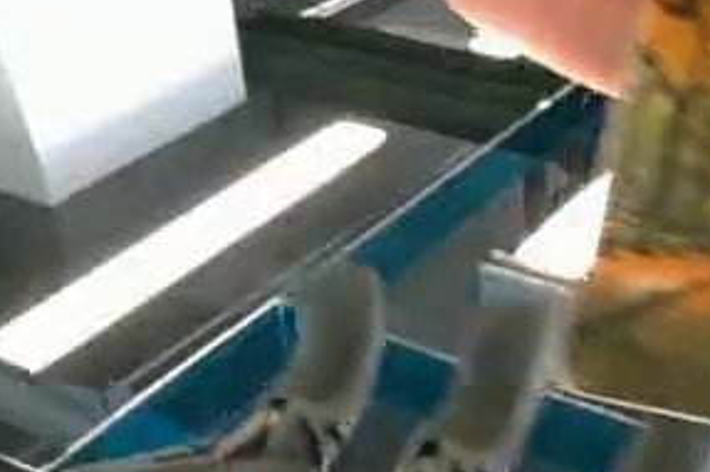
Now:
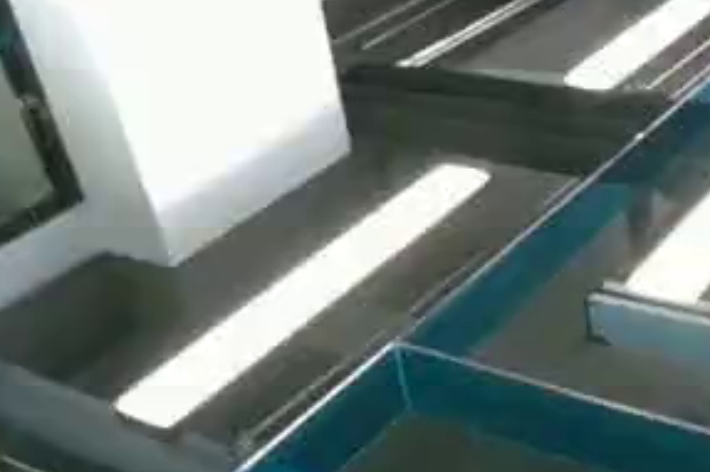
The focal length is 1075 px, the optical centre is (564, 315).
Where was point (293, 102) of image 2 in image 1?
[188, 51]
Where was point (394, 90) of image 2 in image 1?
[295, 40]
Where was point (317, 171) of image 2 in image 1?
[210, 118]
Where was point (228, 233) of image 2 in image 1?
[112, 175]
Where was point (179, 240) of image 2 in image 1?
[59, 180]
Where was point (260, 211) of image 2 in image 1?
[147, 154]
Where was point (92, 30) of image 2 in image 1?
out of view
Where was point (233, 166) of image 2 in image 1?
[120, 106]
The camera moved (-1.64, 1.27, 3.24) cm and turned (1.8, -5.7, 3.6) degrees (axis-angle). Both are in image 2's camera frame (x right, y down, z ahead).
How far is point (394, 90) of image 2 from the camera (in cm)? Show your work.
Match in image 1: (295, 40)
Lens distortion: small
Without the rotation = (295, 40) rotated by (-1.8, 5.7, -3.6) degrees = (393, 94)
Disparity in y = 94 - 90 = 4 px, too small to triangulate
Estimated depth ~ 472.2 cm
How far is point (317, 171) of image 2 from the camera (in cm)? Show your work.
Match in image 1: (210, 118)
Lens distortion: small
Without the rotation = (210, 118) rotated by (-1.8, 5.7, -3.6) degrees = (316, 176)
Disparity in y = 176 - 171 = 5 px, too small to triangulate
Estimated depth ~ 430.9 cm
